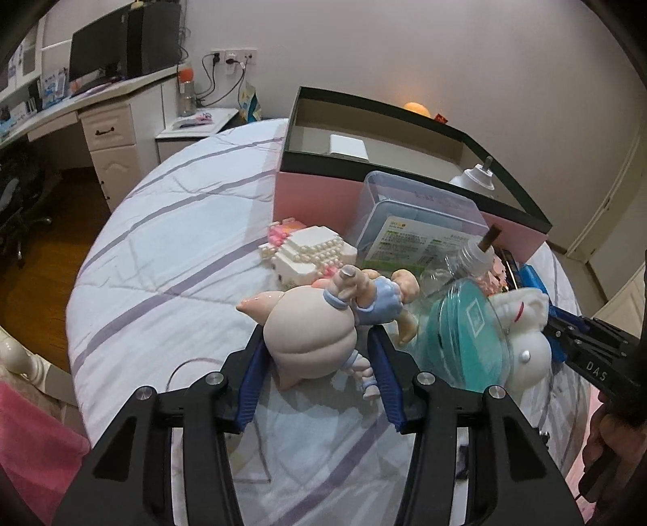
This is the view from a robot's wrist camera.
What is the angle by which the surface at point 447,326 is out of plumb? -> 56 deg
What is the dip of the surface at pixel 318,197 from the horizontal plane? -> 89 deg
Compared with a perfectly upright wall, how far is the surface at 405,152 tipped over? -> 88 deg
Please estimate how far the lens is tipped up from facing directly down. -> 42 deg
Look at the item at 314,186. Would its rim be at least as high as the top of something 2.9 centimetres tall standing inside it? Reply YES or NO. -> YES
